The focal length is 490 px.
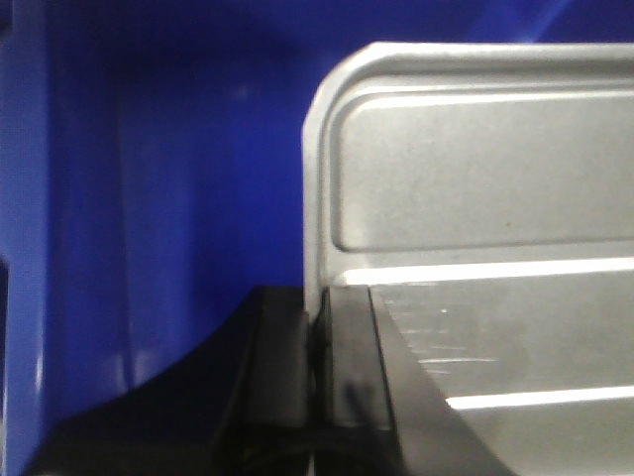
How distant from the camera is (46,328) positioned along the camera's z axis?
0.541 feet

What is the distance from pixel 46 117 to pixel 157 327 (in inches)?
6.87

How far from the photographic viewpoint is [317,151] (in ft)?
0.373

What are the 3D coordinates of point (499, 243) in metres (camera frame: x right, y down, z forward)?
(0.049, 0.007, 0.125)

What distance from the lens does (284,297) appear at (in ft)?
0.362

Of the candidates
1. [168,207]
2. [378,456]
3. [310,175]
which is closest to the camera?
[378,456]

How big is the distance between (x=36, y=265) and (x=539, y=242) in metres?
0.162

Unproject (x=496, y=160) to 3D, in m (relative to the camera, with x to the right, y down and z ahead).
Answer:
(0.048, -0.014, 0.123)

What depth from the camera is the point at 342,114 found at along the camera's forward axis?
0.118 meters

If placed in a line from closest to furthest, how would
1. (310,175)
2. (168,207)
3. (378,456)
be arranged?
(378,456) < (310,175) < (168,207)

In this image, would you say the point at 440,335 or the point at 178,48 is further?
the point at 178,48

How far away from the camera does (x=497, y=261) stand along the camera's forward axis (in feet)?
0.412

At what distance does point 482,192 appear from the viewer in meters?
0.124

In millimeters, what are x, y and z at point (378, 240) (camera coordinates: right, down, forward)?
(18, 6, 121)

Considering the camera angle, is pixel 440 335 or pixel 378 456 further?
pixel 440 335

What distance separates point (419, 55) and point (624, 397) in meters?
0.108

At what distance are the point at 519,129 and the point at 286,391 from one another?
0.087m

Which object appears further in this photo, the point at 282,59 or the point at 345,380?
the point at 282,59

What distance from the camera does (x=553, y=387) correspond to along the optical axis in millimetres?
131

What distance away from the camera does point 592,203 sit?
0.419 ft

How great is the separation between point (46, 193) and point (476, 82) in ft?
0.515

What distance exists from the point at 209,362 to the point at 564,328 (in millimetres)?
99

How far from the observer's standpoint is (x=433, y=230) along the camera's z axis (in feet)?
0.404
